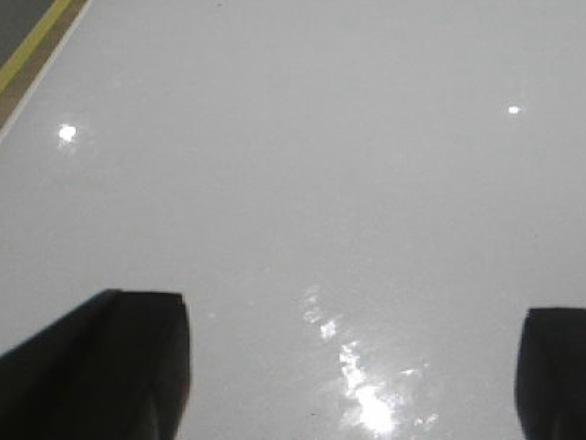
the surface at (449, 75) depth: 58.9 centimetres.
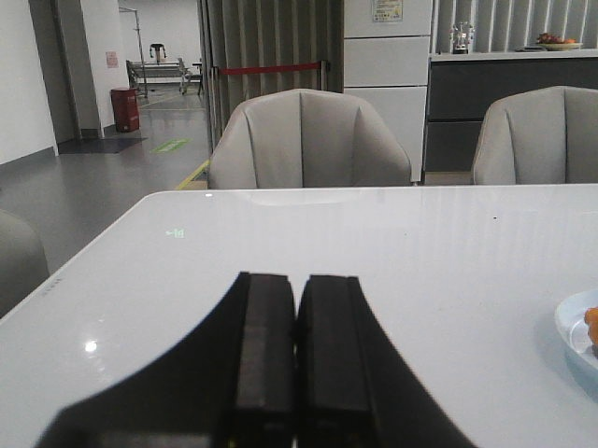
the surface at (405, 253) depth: 61.8 centimetres.
